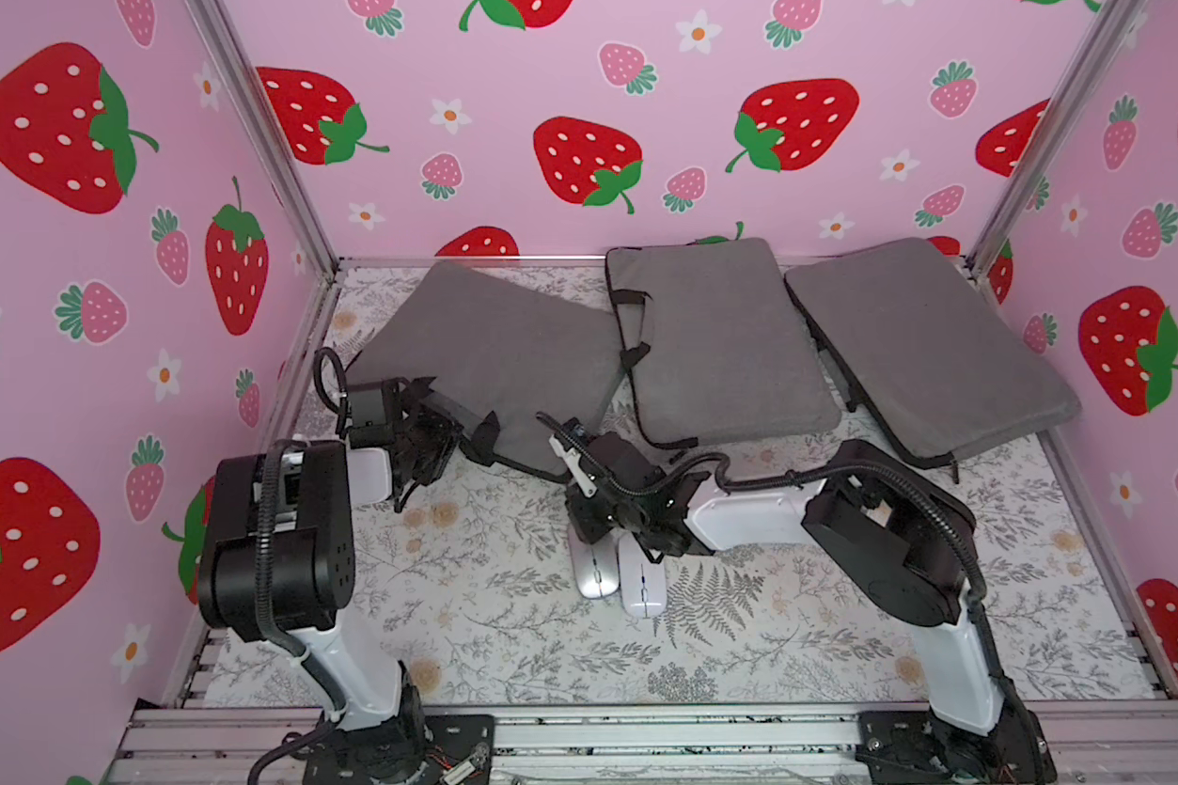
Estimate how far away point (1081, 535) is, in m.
0.925
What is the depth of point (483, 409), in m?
0.994
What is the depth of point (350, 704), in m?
0.594
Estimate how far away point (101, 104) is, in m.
0.733
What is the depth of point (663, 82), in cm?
101.3
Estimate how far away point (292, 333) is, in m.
1.183
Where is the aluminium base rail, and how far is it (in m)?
(163, 758), 0.763 m
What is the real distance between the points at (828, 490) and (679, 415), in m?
0.435
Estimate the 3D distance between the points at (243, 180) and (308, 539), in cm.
71.1
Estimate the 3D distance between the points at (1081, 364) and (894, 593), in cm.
69.4
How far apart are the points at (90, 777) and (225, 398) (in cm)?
45.7
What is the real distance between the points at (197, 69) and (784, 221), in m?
0.917
